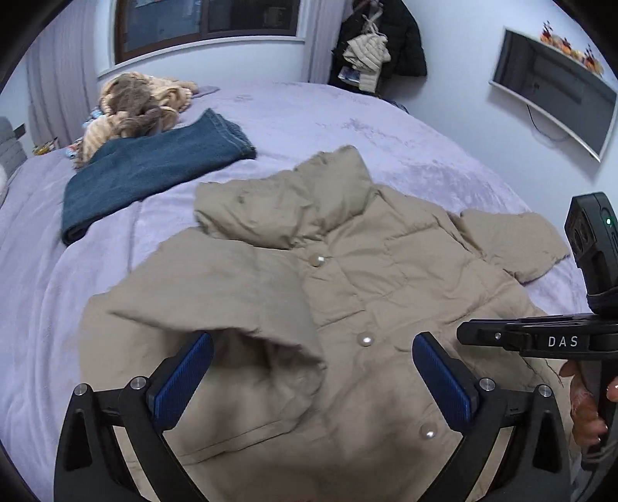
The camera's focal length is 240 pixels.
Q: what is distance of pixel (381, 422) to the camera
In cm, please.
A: 15 cm
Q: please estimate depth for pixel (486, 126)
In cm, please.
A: 96 cm
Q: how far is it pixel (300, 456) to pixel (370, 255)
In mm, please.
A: 225 mm
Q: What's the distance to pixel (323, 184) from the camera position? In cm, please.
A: 29 cm
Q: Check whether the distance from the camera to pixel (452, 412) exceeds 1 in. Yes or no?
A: yes
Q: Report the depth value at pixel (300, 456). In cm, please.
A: 14 cm
